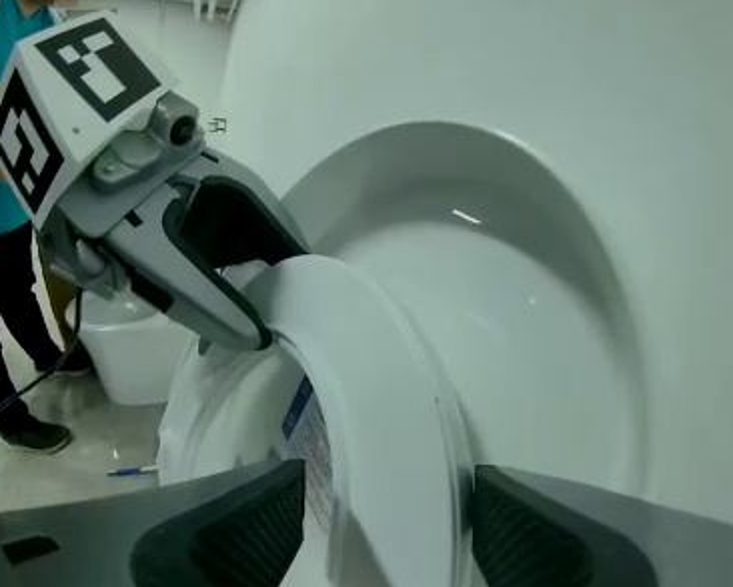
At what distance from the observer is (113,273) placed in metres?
0.129

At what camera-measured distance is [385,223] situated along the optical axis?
0.182m

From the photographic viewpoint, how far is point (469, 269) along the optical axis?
13.5 cm

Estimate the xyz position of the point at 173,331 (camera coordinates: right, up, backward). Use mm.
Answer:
(-659, -119, -944)

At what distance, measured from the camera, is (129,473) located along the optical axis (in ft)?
2.488

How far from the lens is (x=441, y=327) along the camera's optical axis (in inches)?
5.55

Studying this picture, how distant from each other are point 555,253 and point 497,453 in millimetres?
83

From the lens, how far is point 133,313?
93.2 cm

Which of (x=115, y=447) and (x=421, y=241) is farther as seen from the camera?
(x=115, y=447)

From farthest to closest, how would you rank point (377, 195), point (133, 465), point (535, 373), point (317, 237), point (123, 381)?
point (123, 381), point (133, 465), point (317, 237), point (377, 195), point (535, 373)

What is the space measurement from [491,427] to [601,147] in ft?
0.406

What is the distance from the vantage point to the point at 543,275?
4.18 inches

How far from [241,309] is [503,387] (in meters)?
0.128

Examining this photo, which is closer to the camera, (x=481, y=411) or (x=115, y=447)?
(x=481, y=411)

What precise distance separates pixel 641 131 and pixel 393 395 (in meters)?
0.138

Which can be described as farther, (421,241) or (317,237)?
(317,237)

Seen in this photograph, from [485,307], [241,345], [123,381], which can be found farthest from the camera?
[123,381]

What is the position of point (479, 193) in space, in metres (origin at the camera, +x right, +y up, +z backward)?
(0.049, 0.045, -0.126)

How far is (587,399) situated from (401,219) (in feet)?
0.424

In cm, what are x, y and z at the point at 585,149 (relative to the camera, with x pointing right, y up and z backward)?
(8.8, 6.1, -10.2)

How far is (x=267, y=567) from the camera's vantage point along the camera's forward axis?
2.40 inches

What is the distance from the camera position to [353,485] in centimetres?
8.7

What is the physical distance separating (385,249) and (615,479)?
15.7cm
